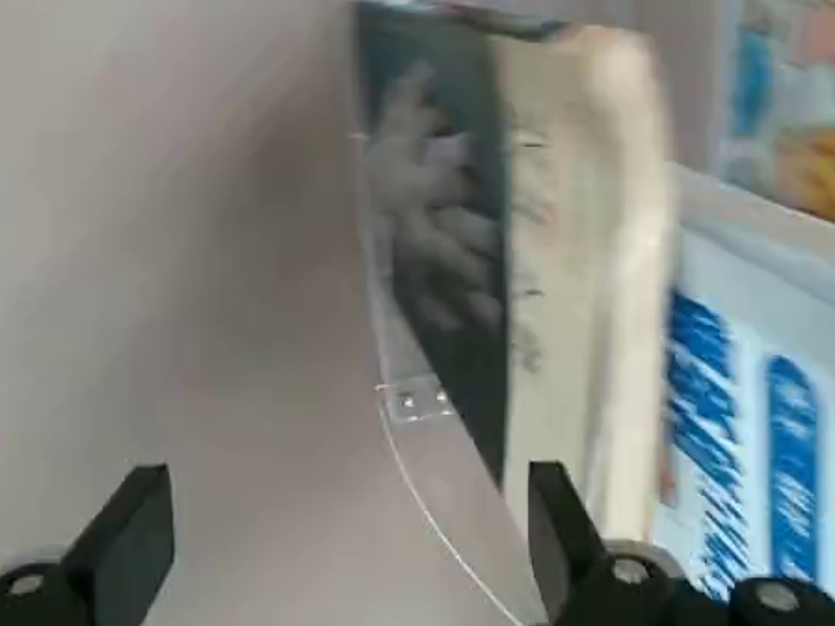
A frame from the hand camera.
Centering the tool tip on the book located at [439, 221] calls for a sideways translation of 2.6 cm to the right.
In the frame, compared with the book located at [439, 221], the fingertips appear lower.
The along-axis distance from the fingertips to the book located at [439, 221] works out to 13.5 cm.
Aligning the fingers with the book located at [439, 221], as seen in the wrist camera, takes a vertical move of 4.0 cm up.
